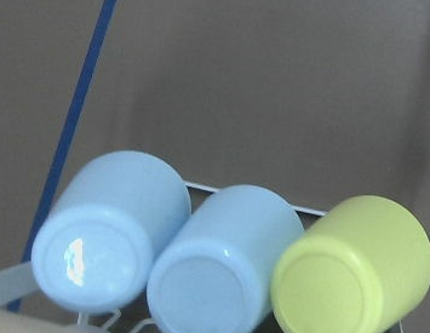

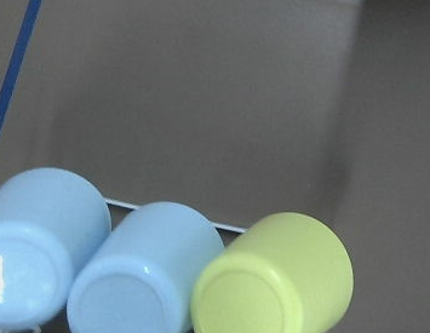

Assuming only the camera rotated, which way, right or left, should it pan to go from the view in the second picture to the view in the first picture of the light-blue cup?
left
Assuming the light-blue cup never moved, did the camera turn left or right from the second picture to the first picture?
left
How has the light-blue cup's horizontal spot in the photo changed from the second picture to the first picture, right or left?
right
